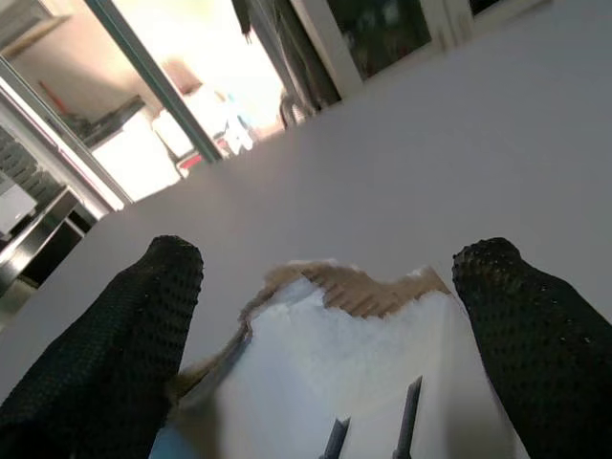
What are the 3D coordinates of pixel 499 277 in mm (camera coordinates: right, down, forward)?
(42, 11, 82)

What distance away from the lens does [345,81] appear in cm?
98.4

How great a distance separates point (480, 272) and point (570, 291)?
0.066ft

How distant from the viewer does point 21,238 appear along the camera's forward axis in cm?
96.5

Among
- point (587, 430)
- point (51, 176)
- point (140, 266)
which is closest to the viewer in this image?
point (587, 430)

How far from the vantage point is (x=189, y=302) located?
3.66 inches

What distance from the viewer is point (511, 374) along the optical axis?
0.08 meters

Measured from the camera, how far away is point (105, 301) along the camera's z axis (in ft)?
0.23

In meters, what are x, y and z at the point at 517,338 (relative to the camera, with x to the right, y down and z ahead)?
(0.042, 0.022, 0.075)

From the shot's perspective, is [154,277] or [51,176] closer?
[154,277]

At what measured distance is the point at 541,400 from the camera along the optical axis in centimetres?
6.9

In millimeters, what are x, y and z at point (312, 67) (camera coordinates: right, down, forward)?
(24, -456, 1130)

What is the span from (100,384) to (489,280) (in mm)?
78

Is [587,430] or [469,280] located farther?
[469,280]

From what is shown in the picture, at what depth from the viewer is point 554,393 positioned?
0.217 ft

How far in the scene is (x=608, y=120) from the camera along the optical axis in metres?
0.22

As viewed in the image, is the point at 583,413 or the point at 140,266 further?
the point at 140,266

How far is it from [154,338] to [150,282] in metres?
0.01

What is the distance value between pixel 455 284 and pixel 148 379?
7.8 cm

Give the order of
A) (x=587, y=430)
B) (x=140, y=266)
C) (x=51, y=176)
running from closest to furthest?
(x=587, y=430), (x=140, y=266), (x=51, y=176)

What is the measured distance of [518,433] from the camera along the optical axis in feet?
0.25

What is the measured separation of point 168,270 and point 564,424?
7.7cm

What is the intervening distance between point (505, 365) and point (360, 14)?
39.71 inches
